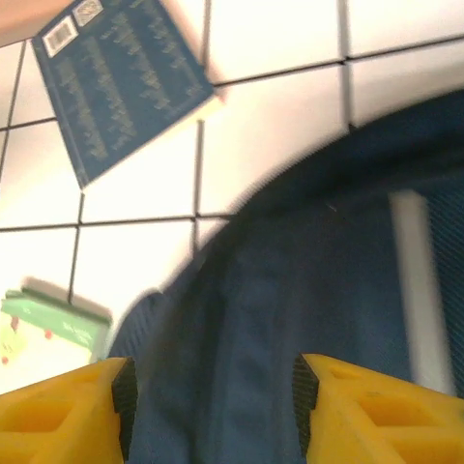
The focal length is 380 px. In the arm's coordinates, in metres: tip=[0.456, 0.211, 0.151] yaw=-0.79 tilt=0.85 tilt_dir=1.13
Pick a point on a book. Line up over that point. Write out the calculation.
Book: pixel (125, 79)
Where the gripper would land: (303, 367)
Error right in the picture ~ -0.113 m
Error up in the picture ~ 0.217 m
Picture right, in the arm's axes = (cos(yaw), sin(yaw)) = (cos(-0.79), sin(-0.79)) = (0.704, -0.710)
Picture up, in the arm's axes = (-sin(yaw), cos(yaw)) = (0.710, 0.704)
Move = error right * picture right + error up * picture up = -0.113 * (0.704, -0.710) + 0.217 * (0.710, 0.704) = (0.075, 0.233) m
New position = tip + move = (0.456, 0.211) + (0.075, 0.233) = (0.531, 0.444) m
Length of the move = sqrt(0.075**2 + 0.233**2) = 0.245 m
Already lined up (within 0.02 m)? 0.245 >= 0.02, so no
